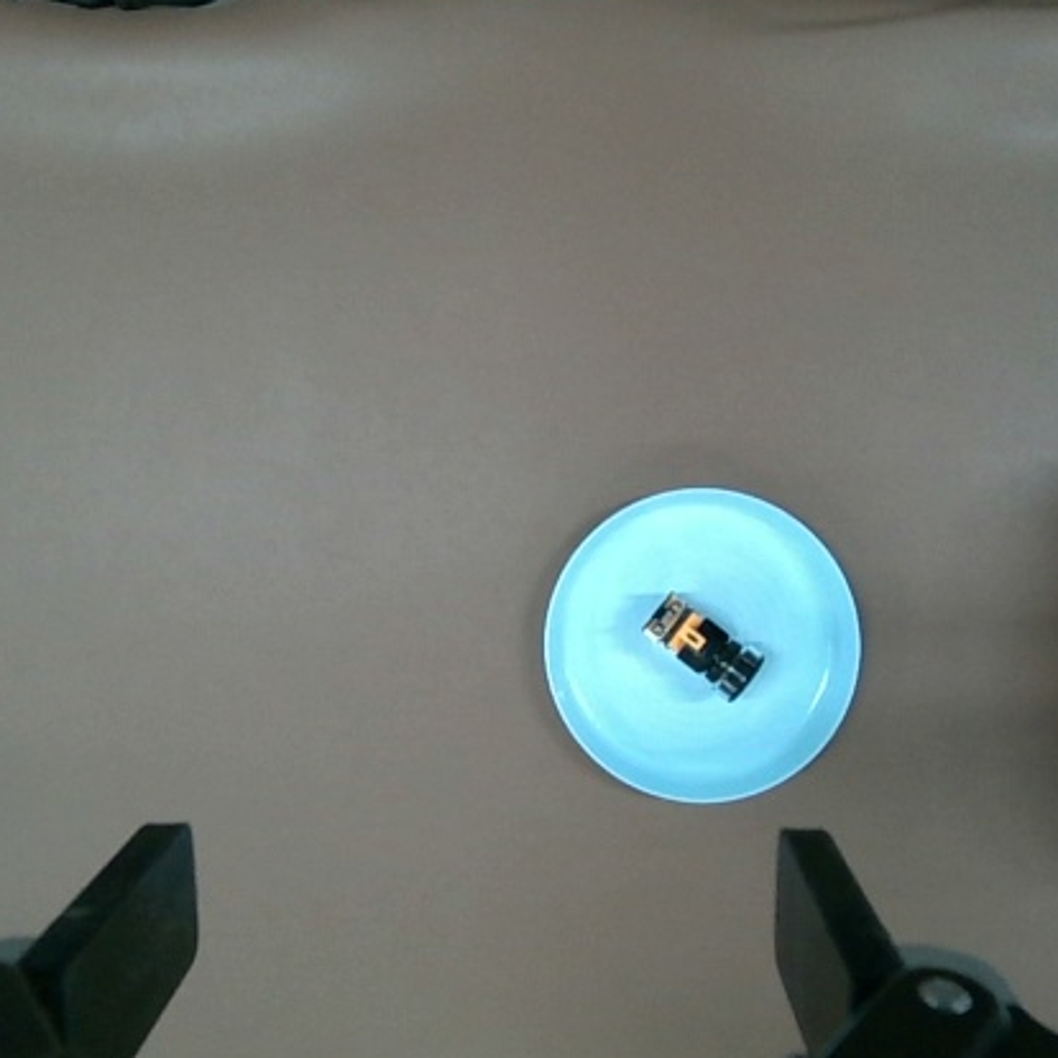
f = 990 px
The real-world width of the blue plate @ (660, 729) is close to 18.6 centimetres.
